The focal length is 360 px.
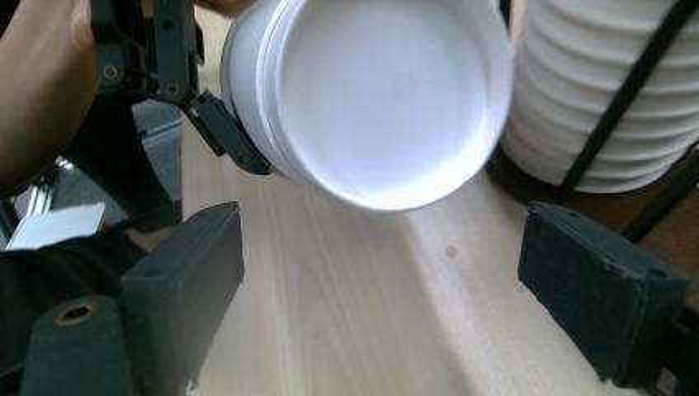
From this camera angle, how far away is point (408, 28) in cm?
8.3

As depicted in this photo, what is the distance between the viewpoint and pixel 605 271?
6.8cm

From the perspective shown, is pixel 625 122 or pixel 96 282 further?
pixel 96 282

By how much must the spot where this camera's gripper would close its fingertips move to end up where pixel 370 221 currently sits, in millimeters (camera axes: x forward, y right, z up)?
(100, 4, -8)

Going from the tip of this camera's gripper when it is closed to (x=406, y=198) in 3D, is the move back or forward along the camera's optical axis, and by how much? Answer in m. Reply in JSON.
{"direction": "back", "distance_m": 0.023}

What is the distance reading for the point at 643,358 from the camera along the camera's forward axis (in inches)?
2.56

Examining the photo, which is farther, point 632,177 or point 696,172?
point 632,177

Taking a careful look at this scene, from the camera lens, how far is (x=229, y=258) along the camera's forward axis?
0.084 metres

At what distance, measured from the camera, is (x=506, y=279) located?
7.07 inches

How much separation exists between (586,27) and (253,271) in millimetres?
193

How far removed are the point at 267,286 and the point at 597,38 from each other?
18.7cm

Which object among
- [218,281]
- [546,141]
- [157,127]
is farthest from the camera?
[157,127]

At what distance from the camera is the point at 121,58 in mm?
127

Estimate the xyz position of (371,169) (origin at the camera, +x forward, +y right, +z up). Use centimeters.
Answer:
(8.9, 0.6, 0.7)

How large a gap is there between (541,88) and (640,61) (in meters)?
0.041

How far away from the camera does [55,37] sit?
0.661 feet

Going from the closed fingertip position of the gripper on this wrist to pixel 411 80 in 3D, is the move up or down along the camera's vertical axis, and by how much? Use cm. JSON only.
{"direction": "up", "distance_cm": 3.5}

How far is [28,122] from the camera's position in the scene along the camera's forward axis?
0.220 m

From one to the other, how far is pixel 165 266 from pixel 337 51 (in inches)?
2.24

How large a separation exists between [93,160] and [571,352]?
45.0 cm

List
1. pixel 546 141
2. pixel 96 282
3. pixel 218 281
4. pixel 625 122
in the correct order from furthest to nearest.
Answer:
pixel 96 282, pixel 546 141, pixel 625 122, pixel 218 281

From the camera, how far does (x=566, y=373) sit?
0.153 meters

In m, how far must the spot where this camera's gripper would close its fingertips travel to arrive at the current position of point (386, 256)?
0.091

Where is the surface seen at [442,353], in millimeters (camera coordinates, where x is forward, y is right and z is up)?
(167, 44, -73)

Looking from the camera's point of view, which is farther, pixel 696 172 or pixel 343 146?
pixel 696 172

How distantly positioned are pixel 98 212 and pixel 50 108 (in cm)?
83.6

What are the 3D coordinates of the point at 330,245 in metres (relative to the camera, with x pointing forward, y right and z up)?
(0.210, -0.011, -0.028)
